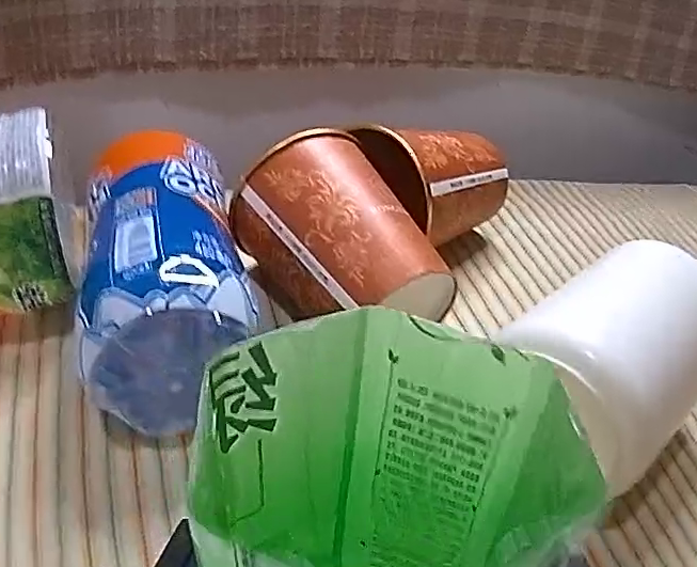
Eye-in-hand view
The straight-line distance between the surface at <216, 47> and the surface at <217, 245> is 7 inches.
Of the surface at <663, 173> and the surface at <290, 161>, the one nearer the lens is the surface at <290, 161>.
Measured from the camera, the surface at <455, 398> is 4 inches away.
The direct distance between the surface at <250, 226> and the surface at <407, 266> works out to 3 inches.
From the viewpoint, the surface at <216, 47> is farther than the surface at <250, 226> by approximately 3 inches.
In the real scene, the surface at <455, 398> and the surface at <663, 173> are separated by 20 inches, point to point.
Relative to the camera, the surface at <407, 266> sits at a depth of 9 inches.
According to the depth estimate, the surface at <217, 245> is 9 inches from the camera.
